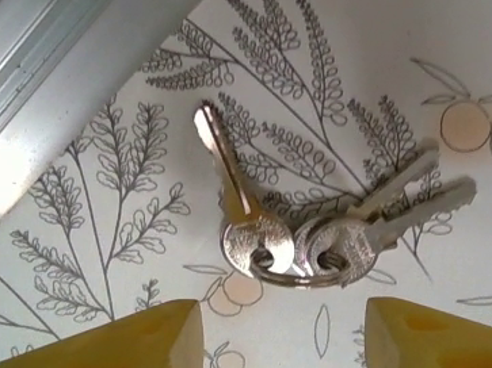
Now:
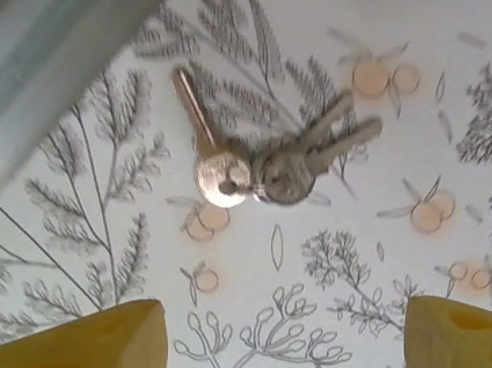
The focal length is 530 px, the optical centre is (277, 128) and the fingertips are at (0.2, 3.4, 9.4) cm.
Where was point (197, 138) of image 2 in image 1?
[225, 193]
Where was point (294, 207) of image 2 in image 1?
[348, 286]
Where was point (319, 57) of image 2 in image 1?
[396, 96]
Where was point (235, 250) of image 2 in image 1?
[268, 331]
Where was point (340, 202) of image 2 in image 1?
[409, 283]
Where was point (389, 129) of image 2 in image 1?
[485, 194]
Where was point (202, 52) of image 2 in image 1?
[237, 82]
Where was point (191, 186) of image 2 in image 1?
[216, 250]
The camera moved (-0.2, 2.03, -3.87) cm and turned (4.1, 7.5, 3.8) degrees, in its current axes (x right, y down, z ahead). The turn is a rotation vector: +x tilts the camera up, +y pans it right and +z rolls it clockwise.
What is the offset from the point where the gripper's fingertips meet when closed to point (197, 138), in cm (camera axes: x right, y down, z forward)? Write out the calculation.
Same point in image 1: (225, 193)
Lens distortion: small
Without the rotation = (225, 193) rotated by (-4.1, -7.5, -3.8) degrees = (159, 240)
Parallax in y = 240 − 138 = 102 px
Pixels from centre = 240 − 128 = 112 px
Depth = (focal length × move down − pixels from centre × move ahead) ÷ parallax = (530 × 2.03 − 112 × (-3.87)) ÷ 102 = (1075.9 − (-433.44)) ÷ 102 = 1509.34 ÷ 102 = 14.8 cm
Right of the camera = (x − centre x) × depth ÷ focal length = (197 − 277) × 14.8 ÷ 530 = -2.2 cm
Down from the camera = (y − centre y) × depth ÷ focal length = (138 − 128) × 14.8 ÷ 530 = 0.3 cm
From the fingertips = (right, down, depth) − fingertips = (-2.2, 0.3, 14.8) − (0.2, 3.4, 9.4) = (-2.4, -3.1, 5.4) cm
Would the fingertips close on that exact spot? no
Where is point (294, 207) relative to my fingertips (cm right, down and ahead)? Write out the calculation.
Same point in image 1: (348, 286)
Lens distortion: small
Without the rotation = (348, 286) rotated by (-4.1, -7.5, -3.8) degrees = (291, 324)
Parallax in y = 324 − 207 = 117 px
Pixels from centre = 324 − 128 = 196 px
Depth = (focal length × move down − pixels from centre × move ahead) ÷ parallax = (530 × 2.03 − 196 × (-3.87)) ÷ 117 = (1075.9 − (-758.52)) ÷ 117 = 1834.42 ÷ 117 = 15.7 cm
Right of the camera = (x − centre x) × depth ÷ focal length = (294 − 277) × 15.7 ÷ 530 = 0.5 cm
Down from the camera = (y − centre y) × depth ÷ focal length = (207 − 128) × 15.7 ÷ 530 = 2.3 cm
From the fingertips = (right, down, depth) − fingertips = (0.5, 2.3, 15.7) − (0.2, 3.4, 9.4) = (0.3, -1.1, 6.3) cm
Would the fingertips close on that exact spot? no
